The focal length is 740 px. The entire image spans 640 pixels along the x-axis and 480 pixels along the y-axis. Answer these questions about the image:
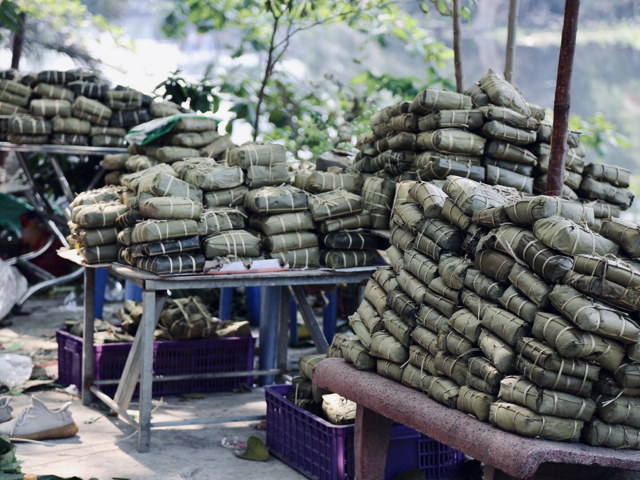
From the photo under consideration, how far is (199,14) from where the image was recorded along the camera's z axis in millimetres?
10833

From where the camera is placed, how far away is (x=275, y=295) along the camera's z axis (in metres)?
5.94

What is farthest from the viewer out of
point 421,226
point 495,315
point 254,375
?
point 254,375

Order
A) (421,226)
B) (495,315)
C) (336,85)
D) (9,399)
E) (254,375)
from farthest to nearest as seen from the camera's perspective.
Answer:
(336,85)
(254,375)
(9,399)
(421,226)
(495,315)

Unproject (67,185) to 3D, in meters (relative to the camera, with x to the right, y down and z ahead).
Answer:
(-2.55, -0.55, 7.46)

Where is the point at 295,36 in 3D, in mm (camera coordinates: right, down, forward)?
(-834, -6835, 24992)

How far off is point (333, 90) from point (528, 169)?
20.6 feet

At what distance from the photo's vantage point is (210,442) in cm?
481

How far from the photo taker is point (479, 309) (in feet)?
11.0

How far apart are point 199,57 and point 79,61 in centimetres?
1869

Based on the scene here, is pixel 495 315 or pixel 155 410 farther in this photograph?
pixel 155 410

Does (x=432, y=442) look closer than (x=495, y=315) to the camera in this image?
No

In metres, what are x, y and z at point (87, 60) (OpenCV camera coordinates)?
(-3.69, -2.85, 11.76)

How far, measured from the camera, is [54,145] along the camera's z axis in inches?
285

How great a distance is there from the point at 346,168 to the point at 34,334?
12.4 feet

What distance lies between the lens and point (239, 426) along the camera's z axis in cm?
516

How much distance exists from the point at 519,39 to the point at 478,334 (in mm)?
19301

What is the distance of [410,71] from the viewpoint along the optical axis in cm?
2275

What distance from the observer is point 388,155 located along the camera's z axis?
517 cm

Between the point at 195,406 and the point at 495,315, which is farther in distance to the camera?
the point at 195,406

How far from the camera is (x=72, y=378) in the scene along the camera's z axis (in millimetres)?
5835

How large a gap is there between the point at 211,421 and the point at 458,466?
1623 millimetres

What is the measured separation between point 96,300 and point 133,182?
2.38 m
